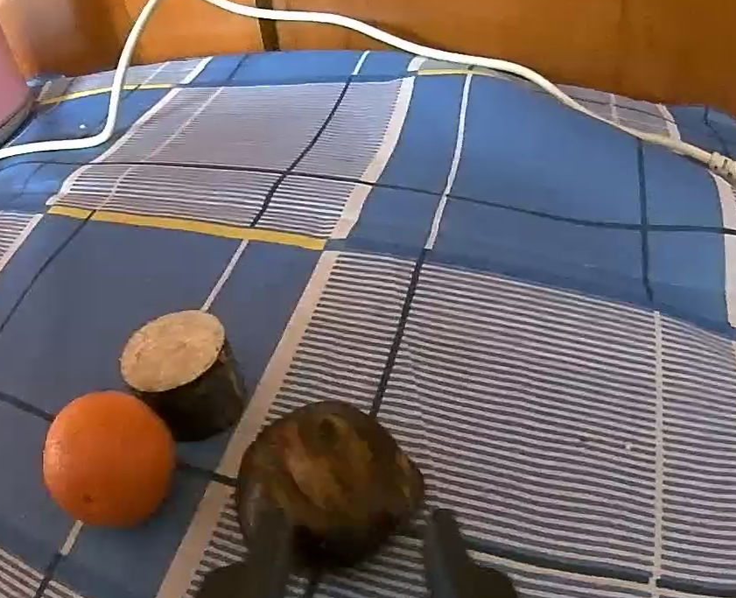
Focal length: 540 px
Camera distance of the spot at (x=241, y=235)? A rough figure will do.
around 24 centimeters
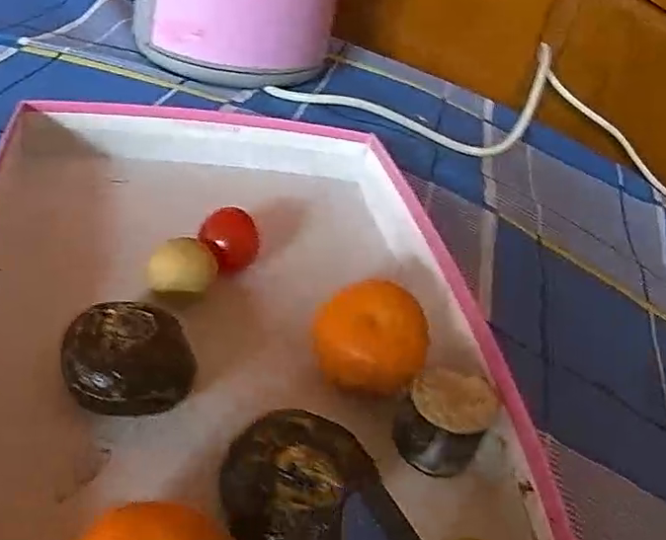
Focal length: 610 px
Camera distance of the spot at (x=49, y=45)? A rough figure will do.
around 40 centimeters
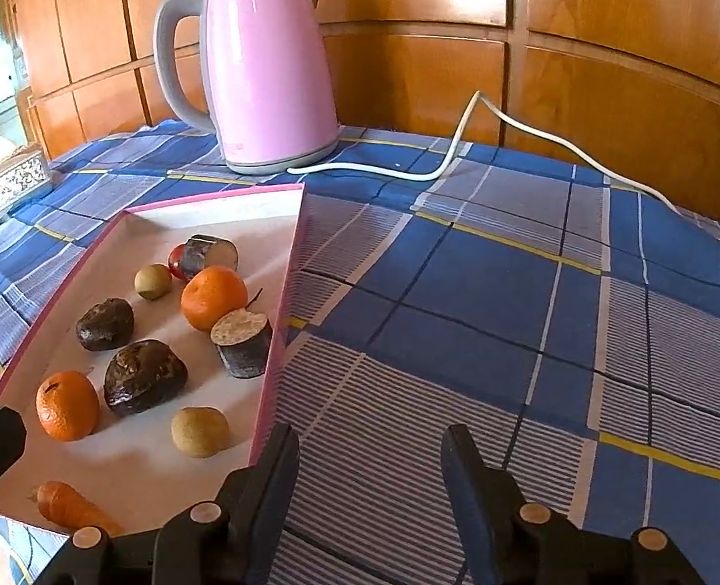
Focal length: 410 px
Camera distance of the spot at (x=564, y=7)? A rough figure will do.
around 35 centimeters
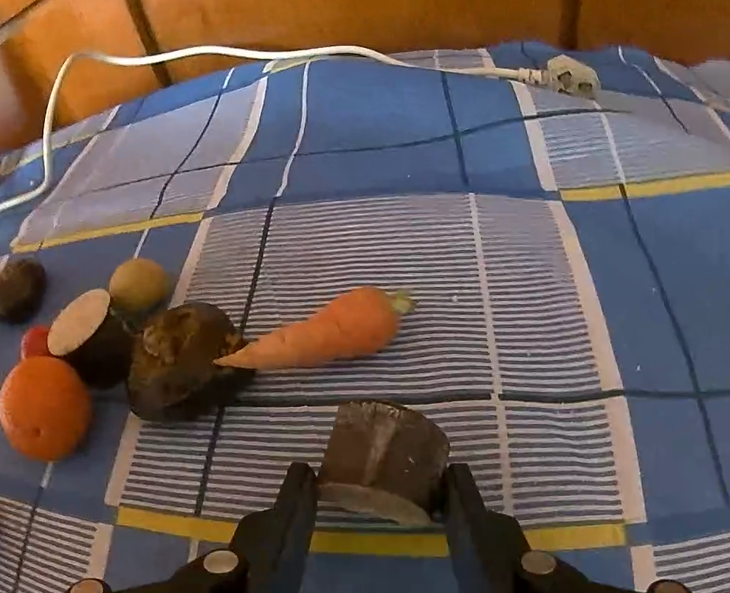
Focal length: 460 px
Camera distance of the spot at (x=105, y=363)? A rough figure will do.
around 16 centimeters
